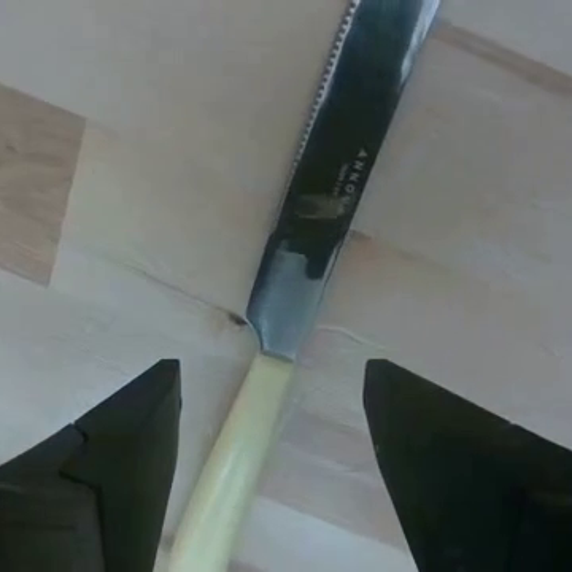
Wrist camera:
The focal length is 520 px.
In a horizontally flipped copy of this photo, is the pale handle to the right or left of the dark blade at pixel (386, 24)?
=> Right
If this photo were turned upside down, which would then appear higher in it: the pale handle or the dark blade?
=> The pale handle
Which side of centre would the dark blade appear on in a copy of this photo wrongly mirrored left-to-right once, right or left?
=> Left
If the rule is 'grab the dark blade unless it is farther from the camera than the pale handle', should the dark blade be grabbed?
=> Yes
